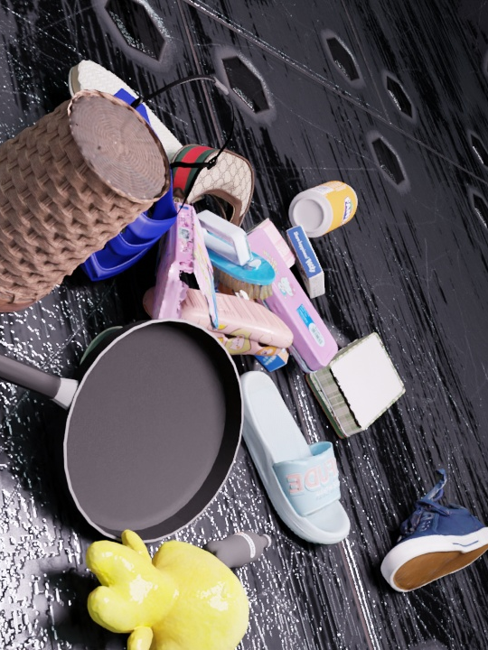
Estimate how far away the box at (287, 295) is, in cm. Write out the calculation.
Edges: (253, 228), (322, 368)
Actual size across the line of sight ≈ 21.8 cm
Size in the image = √((322 − 253)² + (368 − 228)²) = 156 px
Focal length ≈ 830 px
Depth = focal length × actual size ÷ size in the image = 830 × 21.8 ÷ 156 = 116.0 cm
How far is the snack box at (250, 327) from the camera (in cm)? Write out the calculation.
Edges: (217, 285), (293, 344)
Actual size across the line of sight ≈ 13.2 cm
Size in the image = √((293 − 217)² + (344 − 285)²) = 96 px
Depth = focal length × actual size ÷ size in the image = 830 × 13.2 ÷ 96 = 114.1 cm
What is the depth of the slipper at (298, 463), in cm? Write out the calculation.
Edges: (256, 370), (333, 544)
Actual size across the line of sight ≈ 24.1 cm
Size in the image = √((333 − 256)² + (544 − 370)²) = 190 px
Depth = focal length × actual size ÷ size in the image = 830 × 24.1 ÷ 190 = 105.3 cm
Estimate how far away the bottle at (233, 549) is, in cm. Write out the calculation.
Edges: (216, 557), (270, 537)
Actual size across the line of sight ≈ 6.4 cm
Size in the image = √((270 − 216)² + (557 − 537)²) = 58 px
Depth = focal length × actual size ÷ size in the image = 830 × 6.4 ÷ 58 = 91.6 cm
